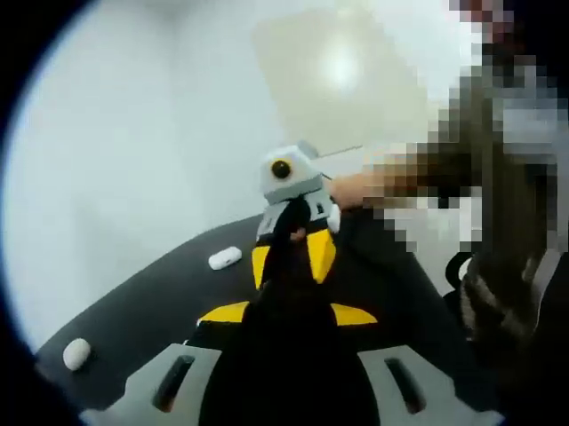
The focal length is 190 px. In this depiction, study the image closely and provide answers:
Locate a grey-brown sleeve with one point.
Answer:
(498, 177)

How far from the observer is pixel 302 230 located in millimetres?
239

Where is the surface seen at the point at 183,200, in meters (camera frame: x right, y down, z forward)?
(-0.470, -0.082, 0.726)

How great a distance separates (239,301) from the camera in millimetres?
178

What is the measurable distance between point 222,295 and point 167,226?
0.587m

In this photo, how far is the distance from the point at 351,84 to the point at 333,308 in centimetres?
77.6

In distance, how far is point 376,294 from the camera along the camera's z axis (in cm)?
12.7

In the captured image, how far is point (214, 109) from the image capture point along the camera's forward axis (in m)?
0.677

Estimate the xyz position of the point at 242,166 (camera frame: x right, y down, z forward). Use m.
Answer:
(-0.200, -0.216, 0.737)

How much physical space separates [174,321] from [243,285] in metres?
0.097

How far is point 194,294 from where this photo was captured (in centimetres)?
21.6

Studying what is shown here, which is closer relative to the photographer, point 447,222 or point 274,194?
point 274,194

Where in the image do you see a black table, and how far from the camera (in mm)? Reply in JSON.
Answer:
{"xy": [160, 301], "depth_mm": 214}

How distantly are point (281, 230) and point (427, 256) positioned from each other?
0.777 m

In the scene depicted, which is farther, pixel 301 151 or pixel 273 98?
pixel 273 98

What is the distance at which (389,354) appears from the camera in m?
0.050

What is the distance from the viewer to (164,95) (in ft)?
1.993

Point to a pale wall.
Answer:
[133, 133]

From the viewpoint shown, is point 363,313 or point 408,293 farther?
point 408,293

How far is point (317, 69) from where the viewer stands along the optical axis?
57.4 centimetres
